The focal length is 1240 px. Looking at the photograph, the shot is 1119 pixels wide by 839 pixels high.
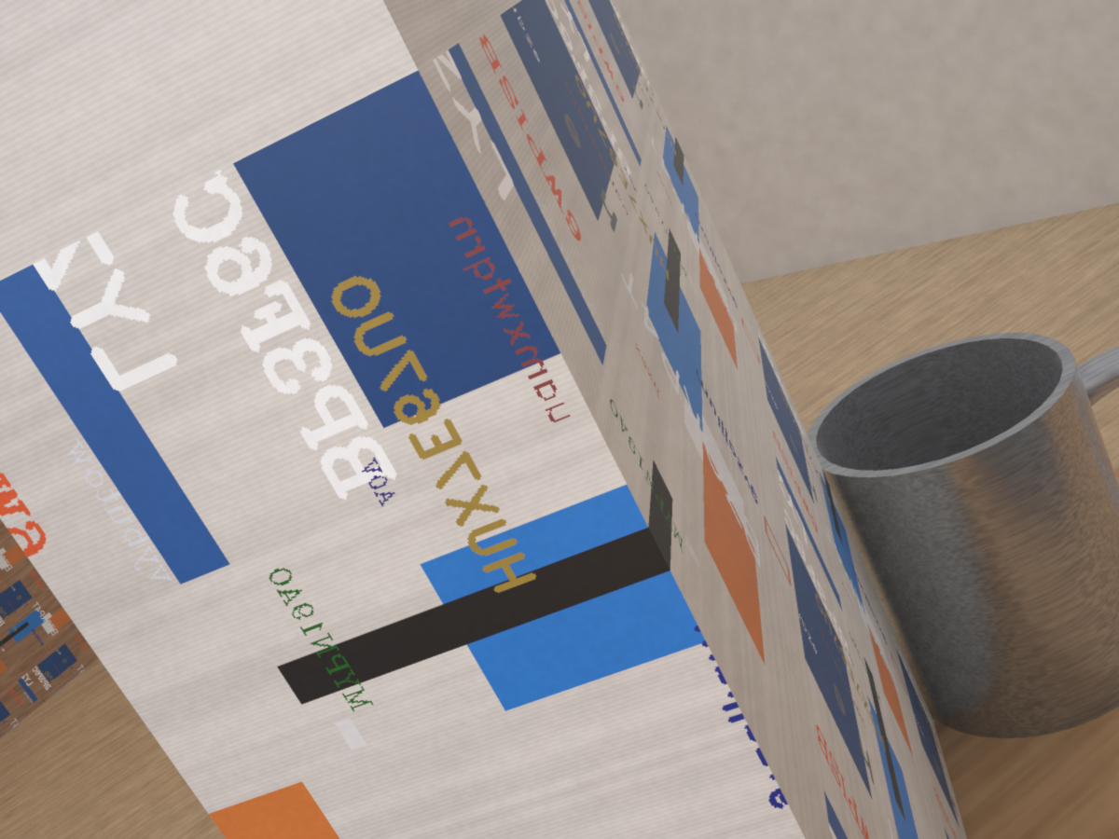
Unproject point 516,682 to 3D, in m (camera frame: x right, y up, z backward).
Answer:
(-0.004, -0.025, -0.119)

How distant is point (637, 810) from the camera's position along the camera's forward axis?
12.3 centimetres

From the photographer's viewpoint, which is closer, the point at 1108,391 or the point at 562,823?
the point at 562,823

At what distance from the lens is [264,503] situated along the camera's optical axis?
0.113 metres

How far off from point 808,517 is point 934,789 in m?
0.075

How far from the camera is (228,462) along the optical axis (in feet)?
0.368

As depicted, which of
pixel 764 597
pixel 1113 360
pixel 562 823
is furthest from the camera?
pixel 1113 360

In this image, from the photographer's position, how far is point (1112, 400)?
2118 millimetres

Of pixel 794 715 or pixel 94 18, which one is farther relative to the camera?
pixel 794 715

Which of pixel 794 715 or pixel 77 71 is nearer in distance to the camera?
pixel 77 71

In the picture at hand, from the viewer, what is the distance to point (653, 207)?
19.8cm

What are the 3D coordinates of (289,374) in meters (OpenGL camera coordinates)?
(-0.024, 0.004, -0.108)

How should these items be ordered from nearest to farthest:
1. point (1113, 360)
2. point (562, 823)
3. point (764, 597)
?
point (562, 823) → point (764, 597) → point (1113, 360)

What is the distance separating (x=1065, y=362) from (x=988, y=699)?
0.288 feet

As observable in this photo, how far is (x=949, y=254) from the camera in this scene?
3092mm

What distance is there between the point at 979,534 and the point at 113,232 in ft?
0.783

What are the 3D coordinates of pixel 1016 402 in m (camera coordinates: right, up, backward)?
(0.126, 0.005, -0.342)

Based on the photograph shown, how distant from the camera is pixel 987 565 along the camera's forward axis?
0.298 meters

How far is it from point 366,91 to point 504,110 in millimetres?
25

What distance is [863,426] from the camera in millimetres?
350

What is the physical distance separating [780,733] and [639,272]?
6.1cm

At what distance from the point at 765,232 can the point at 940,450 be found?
323.2cm

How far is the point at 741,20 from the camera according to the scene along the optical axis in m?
3.194
